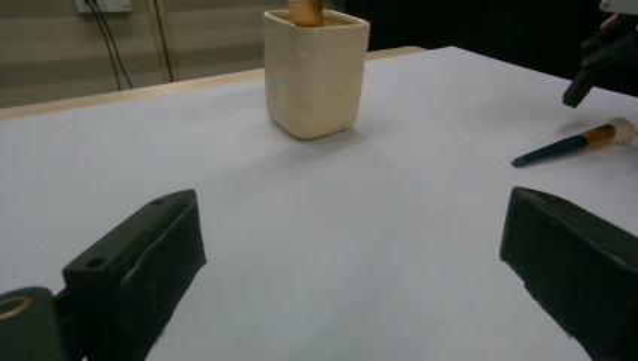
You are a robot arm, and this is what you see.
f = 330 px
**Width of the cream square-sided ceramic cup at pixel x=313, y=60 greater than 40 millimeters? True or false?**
true

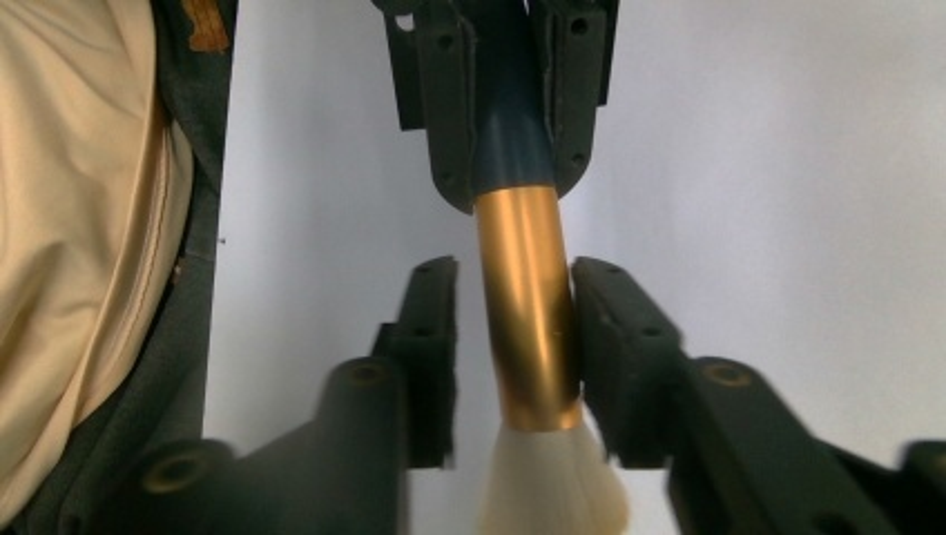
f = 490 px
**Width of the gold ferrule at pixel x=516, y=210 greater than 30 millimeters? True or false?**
false

